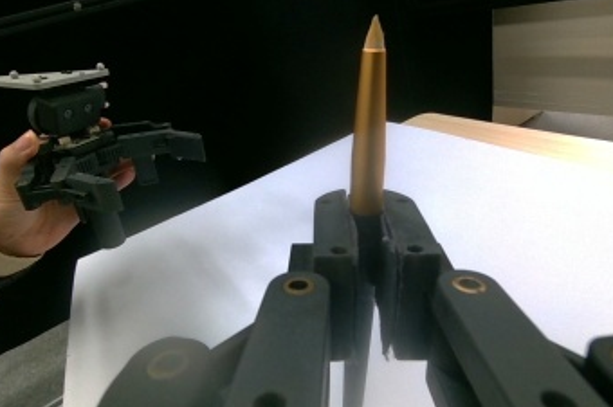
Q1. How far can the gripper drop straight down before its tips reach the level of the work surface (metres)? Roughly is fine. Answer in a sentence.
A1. The tool tip's height over the work surface is 0.16 m.

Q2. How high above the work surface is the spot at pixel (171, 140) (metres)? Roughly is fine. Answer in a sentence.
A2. Relative to the work surface, the height of the spot at pixel (171, 140) is 0.14 m.

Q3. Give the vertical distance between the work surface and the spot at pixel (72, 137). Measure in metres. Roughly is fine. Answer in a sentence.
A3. Relative to the work surface, the height of the spot at pixel (72, 137) is 0.17 m.

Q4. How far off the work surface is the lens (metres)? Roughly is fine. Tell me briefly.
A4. The camera is 0.22 m above the work surface.

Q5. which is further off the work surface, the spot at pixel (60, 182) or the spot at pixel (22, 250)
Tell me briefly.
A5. The one that's higher is the spot at pixel (60, 182).

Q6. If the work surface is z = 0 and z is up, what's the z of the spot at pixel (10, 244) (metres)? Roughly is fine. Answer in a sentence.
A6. Relative to the work surface, the height of the spot at pixel (10, 244) is 0.11 m.

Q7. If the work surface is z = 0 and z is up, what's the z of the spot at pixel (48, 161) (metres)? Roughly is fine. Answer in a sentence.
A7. Measured up from the work surface, the spot at pixel (48, 161) is at 0.16 m.

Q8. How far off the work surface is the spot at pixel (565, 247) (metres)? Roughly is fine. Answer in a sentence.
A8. Measured up from the work surface, the spot at pixel (565, 247) is at 0.00 m.

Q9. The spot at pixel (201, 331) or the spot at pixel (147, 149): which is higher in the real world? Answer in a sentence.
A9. Of the spot at pixel (201, 331) and the spot at pixel (147, 149), the spot at pixel (147, 149) is higher.

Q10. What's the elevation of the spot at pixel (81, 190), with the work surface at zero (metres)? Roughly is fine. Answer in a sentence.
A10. The spot at pixel (81, 190) is 0.15 m above the work surface.

